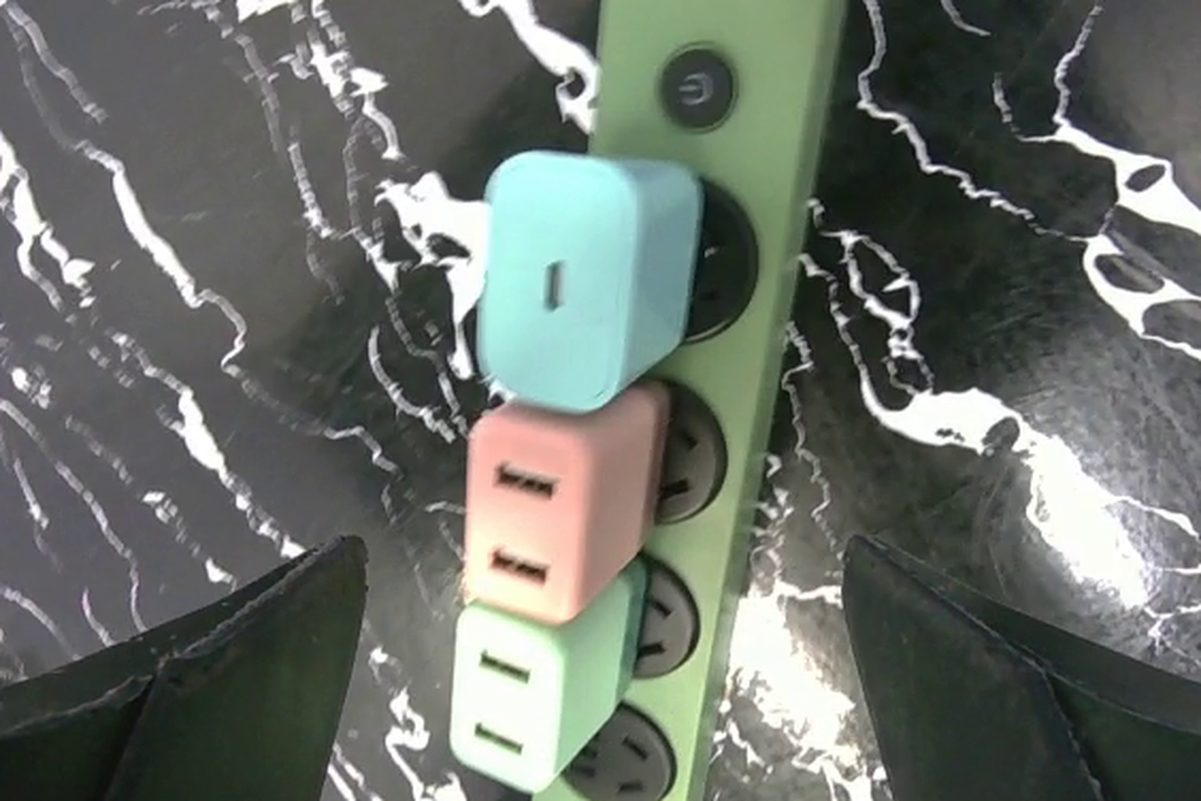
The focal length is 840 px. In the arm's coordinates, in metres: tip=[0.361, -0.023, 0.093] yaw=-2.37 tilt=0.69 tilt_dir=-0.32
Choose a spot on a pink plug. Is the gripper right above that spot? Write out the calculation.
Pink plug: pixel (561, 516)
Going straight down, the gripper lands at: (642, 518)
Offset right in the image ≈ -0.009 m
Offset up in the image ≈ 0.006 m
Image right, in the arm's axes = (cos(yaw), sin(yaw)) = (cos(-2.37), sin(-2.37)) = (-0.717, -0.697)
Image up, in the arm's axes = (-sin(yaw), cos(yaw)) = (0.697, -0.717)
Move = offset right · image right + offset up · image up = -0.009 · (-0.717, -0.697) + 0.006 · (0.697, -0.717) = (0.011, 0.002) m
Target = tip + move = (0.361, -0.023) + (0.011, 0.002) = (0.372, -0.021) m
Length of the move = √(0.011² + 0.002²) = 0.011 m
Lined up (within 0.02 m)? 0.011 < 0.02, so yes
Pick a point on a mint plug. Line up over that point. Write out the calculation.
Mint plug: pixel (539, 697)
Going straight down, the gripper lands at: (642, 518)
Offset right in the image ≈ -0.016 m
Offset up in the image ≈ -0.035 m
Image right, in the arm's axes = (cos(yaw), sin(yaw)) = (cos(-2.37), sin(-2.37)) = (-0.717, -0.697)
Image up, in the arm's axes = (-sin(yaw), cos(yaw)) = (0.697, -0.717)
Move = offset right · image right + offset up · image up = -0.016 · (-0.717, -0.697) + (-0.035) · (0.697, -0.717) = (-0.013, 0.036) m
Target = tip + move = (0.361, -0.023) + (-0.013, 0.036) = (0.348, 0.013) m
Length of the move = √((-0.013)² + 0.036²) = 0.038 m
Lined up before the move (within 0.02 m)? 0.038 ≥ 0.02, so no
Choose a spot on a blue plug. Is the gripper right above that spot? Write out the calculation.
Blue plug: pixel (586, 282)
Going straight down, the gripper lands at: (642, 518)
Offset right in the image ≈ -0.003 m
Offset up in the image ≈ 0.048 m
Image right, in the arm's axes = (cos(yaw), sin(yaw)) = (cos(-2.37), sin(-2.37)) = (-0.717, -0.697)
Image up, in the arm's axes = (-sin(yaw), cos(yaw)) = (0.697, -0.717)
Move = offset right · image right + offset up · image up = -0.003 · (-0.717, -0.697) + 0.048 · (0.697, -0.717) = (0.036, -0.032) m
Target = tip + move = (0.361, -0.023) + (0.036, -0.032) = (0.397, -0.055) m
Length of the move = √(0.036² + (-0.032)²) = 0.048 m
Lined up (within 0.02 m)? 0.048 ≥ 0.02, so no
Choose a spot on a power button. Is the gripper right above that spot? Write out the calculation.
Power button: pixel (697, 88)
Going straight down, the gripper lands at: (642, 518)
Offset right in the image ≈ 0.003 m
Offset up in the image ≈ 0.083 m
Image right, in the arm's axes = (cos(yaw), sin(yaw)) = (cos(-2.37), sin(-2.37)) = (-0.717, -0.697)
Image up, in the arm's axes = (-sin(yaw), cos(yaw)) = (0.697, -0.717)
Move = offset right · image right + offset up · image up = 0.003 · (-0.717, -0.697) + 0.083 · (0.697, -0.717) = (0.056, -0.062) m
Target = tip + move = (0.361, -0.023) + (0.056, -0.062) = (0.417, -0.085) m
Length of the move = √(0.056² + (-0.062)²) = 0.084 m
Lined up (within 0.02 m)? 0.084 ≥ 0.02, so no
